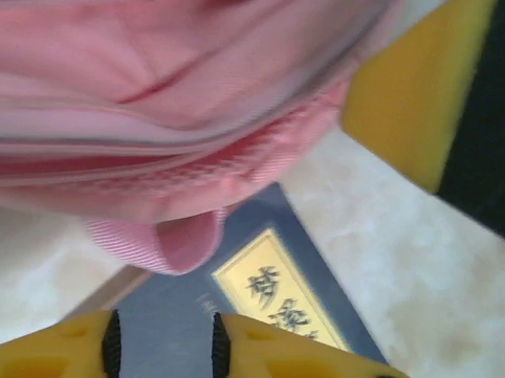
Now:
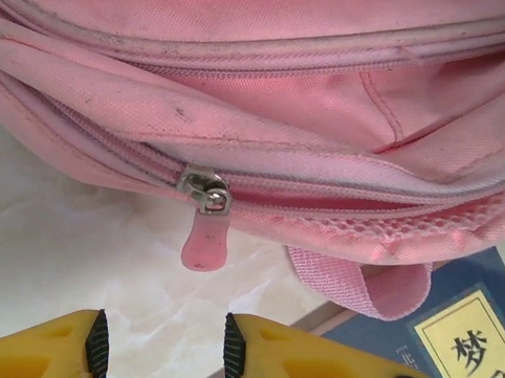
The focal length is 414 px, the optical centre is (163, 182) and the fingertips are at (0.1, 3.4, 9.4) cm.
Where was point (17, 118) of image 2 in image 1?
out of view
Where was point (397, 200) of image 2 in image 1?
[139, 154]
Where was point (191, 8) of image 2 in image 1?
out of view
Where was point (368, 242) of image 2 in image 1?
[134, 200]
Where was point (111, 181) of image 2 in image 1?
out of view
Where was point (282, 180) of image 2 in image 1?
out of view
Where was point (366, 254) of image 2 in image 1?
[135, 214]
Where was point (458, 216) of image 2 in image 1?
[228, 160]
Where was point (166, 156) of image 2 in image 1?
out of view
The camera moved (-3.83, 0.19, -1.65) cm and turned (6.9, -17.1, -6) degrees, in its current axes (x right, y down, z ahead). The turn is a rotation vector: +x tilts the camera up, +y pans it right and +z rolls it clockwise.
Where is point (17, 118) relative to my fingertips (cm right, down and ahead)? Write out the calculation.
In image 1: out of view, so can't triangulate
Depth by eye: about 12.8 cm
Right of the camera = (x - centre x) * depth / focal length = (17 - 163) * 12.8 / 414 = -4.5 cm
Down from the camera = (y - centre y) * depth / focal length = (118 - 182) * 12.8 / 414 = -2.0 cm
From the fingertips = (right, down, depth) - fingertips = (-4.5, -2.0, 12.8) - (0.1, 3.4, 9.4) = (-4.6, -5.4, 3.4) cm
Between the fingers? no
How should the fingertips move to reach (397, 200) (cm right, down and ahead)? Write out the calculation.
In image 1: (139, 154)
Lens distortion: small
With the camera's turn undone = (139, 154) rotated by (-6.9, 17.1, 6) degrees = (265, 208)
Disparity in x = 265 - 397 = -132 px
Pixels from centre = 265 - 163 = 102 px
Depth = (focal length * move right - pixels from centre * move ahead) / disparity = (414 * (-3.83) - 102 * (-1.65)) / (-132) = (-1585.62 - (-168.3)) / (-132) = -1417.32 / (-132) = 10.7 cm
Right of the camera = (x - centre x) * depth / focal length = (397 - 163) * 10.7 / 414 = 6.0 cm
Down from the camera = (y - centre y) * depth / focal length = (200 - 182) * 10.7 / 414 = 0.5 cm
From the fingertips = (right, down, depth) - fingertips = (6.0, 0.5, 10.7) - (0.1, 3.4, 9.4) = (5.9, -2.9, 1.3) cm
Between the fingers? no
